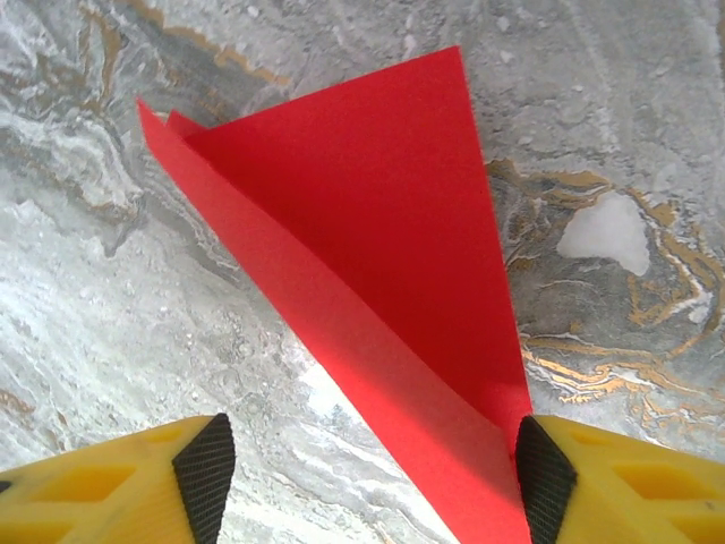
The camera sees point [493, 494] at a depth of 4.5 in.
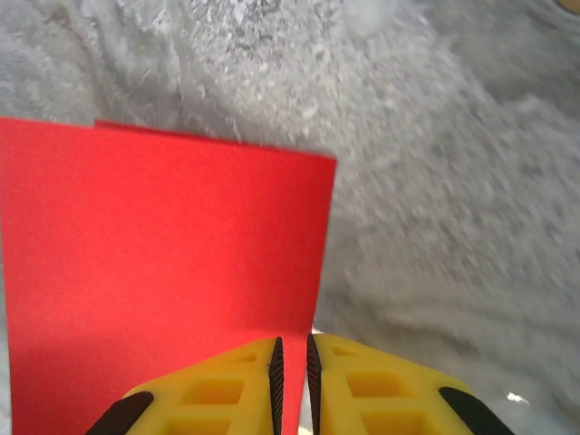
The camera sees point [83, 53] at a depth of 4.9 in.
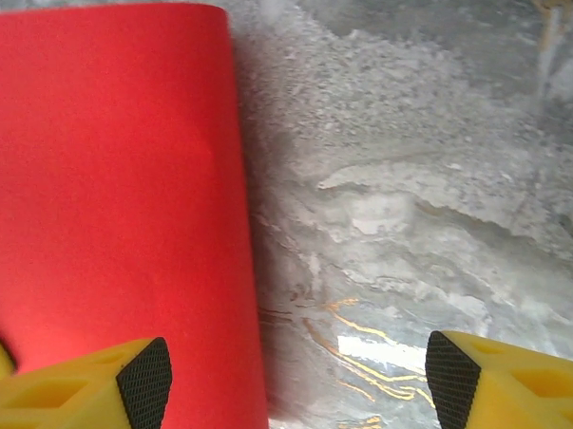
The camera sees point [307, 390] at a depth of 6.7 in.
